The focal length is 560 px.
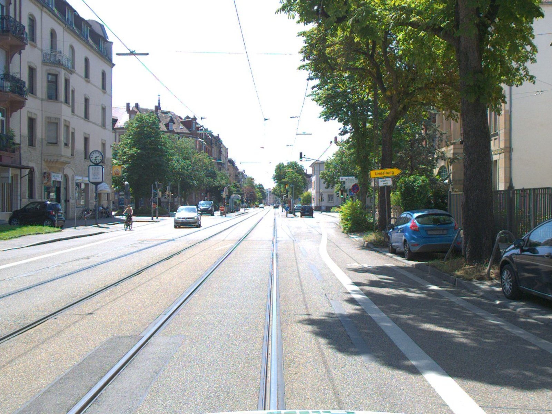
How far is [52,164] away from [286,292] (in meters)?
36.6

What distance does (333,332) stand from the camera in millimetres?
6643

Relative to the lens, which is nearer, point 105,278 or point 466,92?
point 105,278

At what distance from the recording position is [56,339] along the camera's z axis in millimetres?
6184

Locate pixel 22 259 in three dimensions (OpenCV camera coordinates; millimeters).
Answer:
(-7003, 1394, 15501)

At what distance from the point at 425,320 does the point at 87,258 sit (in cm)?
1081

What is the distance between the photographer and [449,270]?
41.7ft

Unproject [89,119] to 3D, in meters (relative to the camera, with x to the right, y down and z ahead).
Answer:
(-17.22, -7.72, 51.50)

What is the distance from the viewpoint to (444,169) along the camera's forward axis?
42.9m

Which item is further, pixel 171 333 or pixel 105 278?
pixel 105 278

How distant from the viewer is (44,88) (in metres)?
40.9

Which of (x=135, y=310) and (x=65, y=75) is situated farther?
(x=65, y=75)

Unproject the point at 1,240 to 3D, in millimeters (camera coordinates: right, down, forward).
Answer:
(-11117, 1294, 22684)

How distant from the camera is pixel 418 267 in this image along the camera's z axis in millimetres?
14830

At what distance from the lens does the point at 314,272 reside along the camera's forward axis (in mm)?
12500

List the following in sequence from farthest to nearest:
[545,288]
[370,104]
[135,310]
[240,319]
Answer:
[370,104], [545,288], [135,310], [240,319]

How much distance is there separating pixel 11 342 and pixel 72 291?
143 inches

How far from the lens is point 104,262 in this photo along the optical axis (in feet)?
47.9

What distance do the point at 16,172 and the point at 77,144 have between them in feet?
39.3

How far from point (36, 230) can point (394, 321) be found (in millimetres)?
23614

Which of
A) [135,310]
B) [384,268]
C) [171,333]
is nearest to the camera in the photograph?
[171,333]

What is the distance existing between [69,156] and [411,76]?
30545 mm

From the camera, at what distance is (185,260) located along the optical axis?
1488cm
